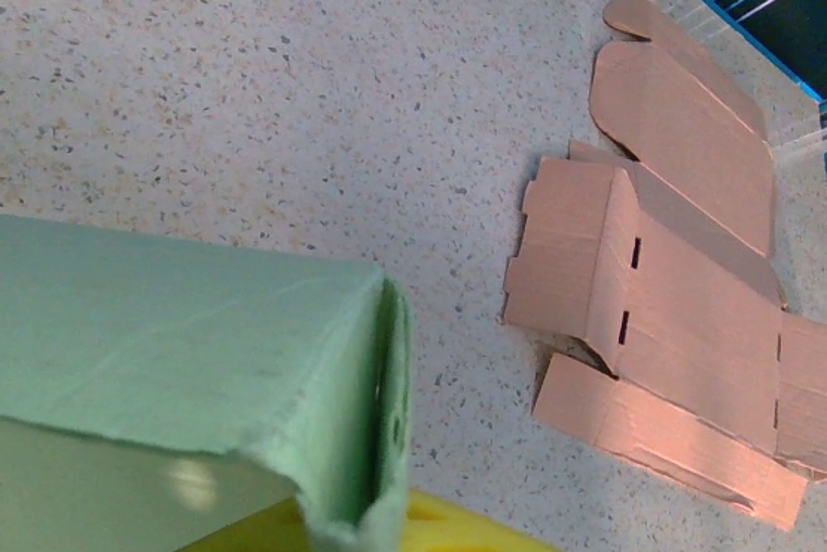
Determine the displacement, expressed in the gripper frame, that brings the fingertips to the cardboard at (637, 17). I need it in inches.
right by 7.6 inches; up by 2.9 inches; forward by 14.8 inches
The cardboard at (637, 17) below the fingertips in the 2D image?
no
